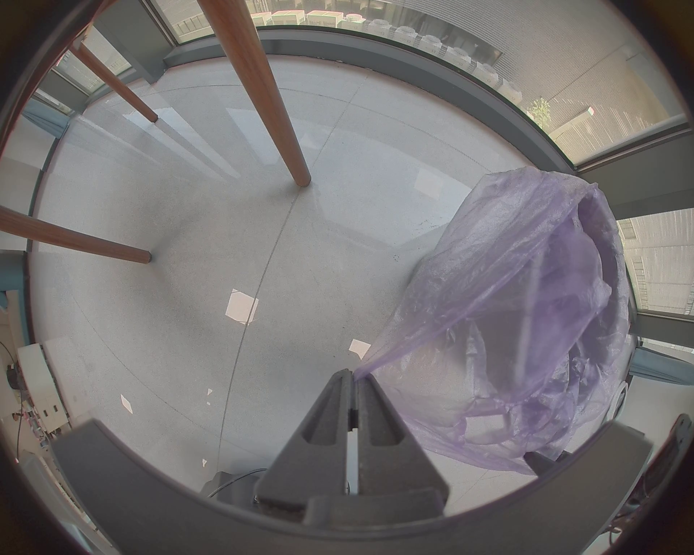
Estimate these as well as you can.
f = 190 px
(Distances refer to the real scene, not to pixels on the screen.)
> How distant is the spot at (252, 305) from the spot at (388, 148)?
approx. 37.3 cm
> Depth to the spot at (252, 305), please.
approx. 29.9 cm
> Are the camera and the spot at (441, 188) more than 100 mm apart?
yes
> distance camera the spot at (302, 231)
approx. 30.0 cm
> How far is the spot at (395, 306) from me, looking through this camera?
approx. 31.0 cm
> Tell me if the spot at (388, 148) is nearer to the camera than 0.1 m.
no
